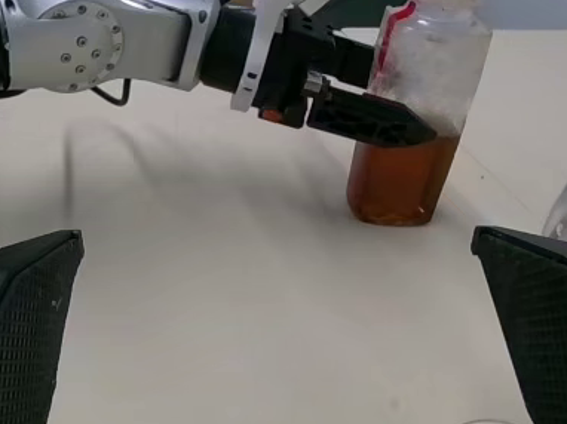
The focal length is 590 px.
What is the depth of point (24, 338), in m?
0.07
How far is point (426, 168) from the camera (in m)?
0.35
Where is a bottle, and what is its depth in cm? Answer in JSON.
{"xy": [434, 40], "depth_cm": 31.2}
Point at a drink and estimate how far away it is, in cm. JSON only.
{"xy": [395, 186], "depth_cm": 36.0}
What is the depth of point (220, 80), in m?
0.35
